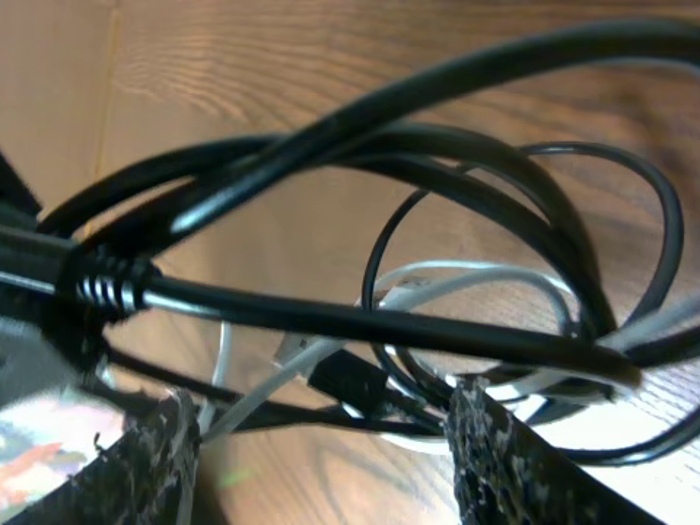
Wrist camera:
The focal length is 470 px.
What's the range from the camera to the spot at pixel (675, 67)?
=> 193 mm.
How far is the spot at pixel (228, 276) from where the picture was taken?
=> 455 mm.
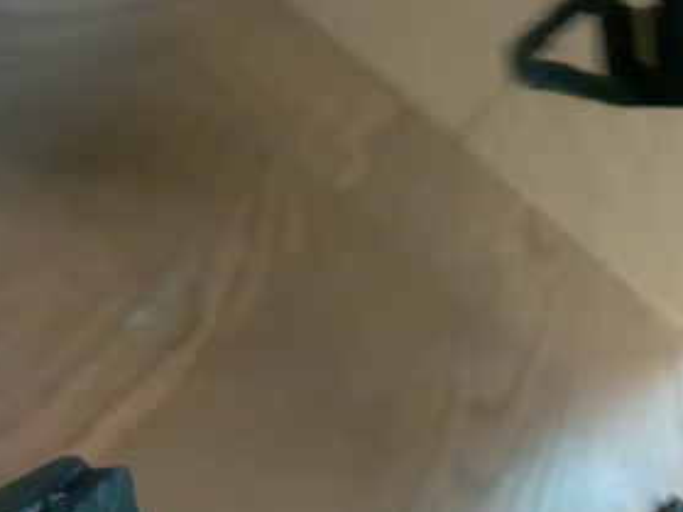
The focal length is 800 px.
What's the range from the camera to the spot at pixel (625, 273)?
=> 960 mm.
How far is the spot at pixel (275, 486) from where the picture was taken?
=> 473 mm.
